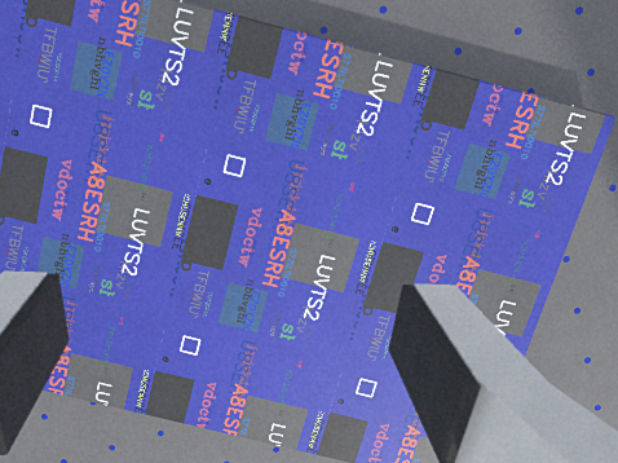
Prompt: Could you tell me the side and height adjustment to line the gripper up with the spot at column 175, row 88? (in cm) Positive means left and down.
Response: (2, -3)

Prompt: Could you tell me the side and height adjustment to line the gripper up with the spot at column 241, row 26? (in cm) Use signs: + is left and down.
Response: (0, -5)

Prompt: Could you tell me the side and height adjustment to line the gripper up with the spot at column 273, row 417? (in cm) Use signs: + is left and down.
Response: (-1, 9)

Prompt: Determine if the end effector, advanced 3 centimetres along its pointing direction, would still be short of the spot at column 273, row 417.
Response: Yes.

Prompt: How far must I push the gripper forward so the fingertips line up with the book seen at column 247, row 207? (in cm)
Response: 8

